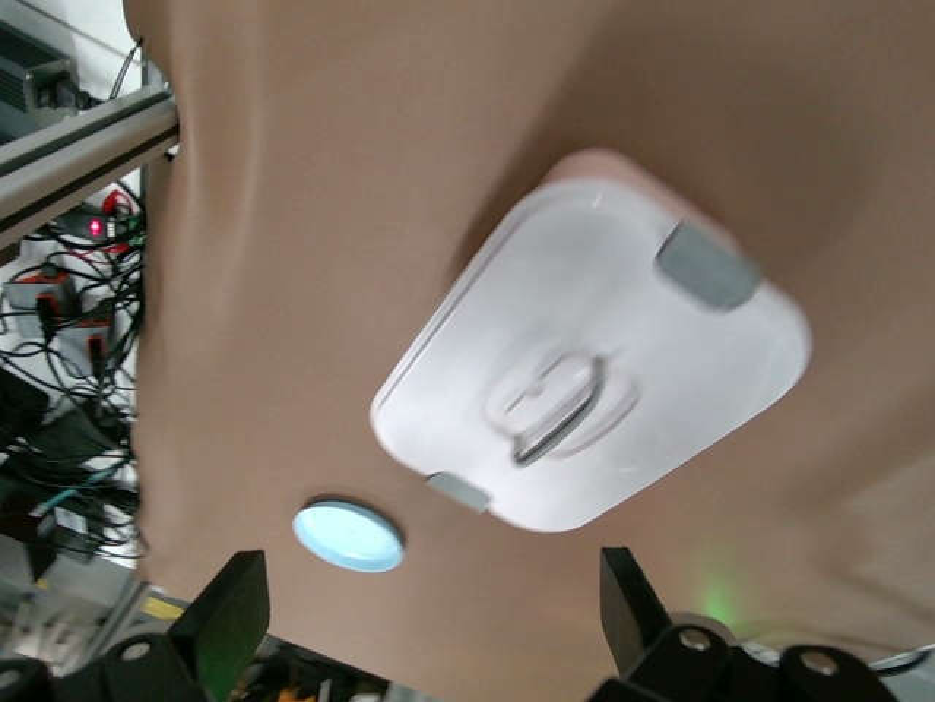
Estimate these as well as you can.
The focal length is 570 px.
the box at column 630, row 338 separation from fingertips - 0.268 meters
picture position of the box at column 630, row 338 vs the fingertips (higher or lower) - higher
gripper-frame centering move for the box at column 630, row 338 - right 0.124 meters, up 0.043 meters
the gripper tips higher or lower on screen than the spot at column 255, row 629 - higher
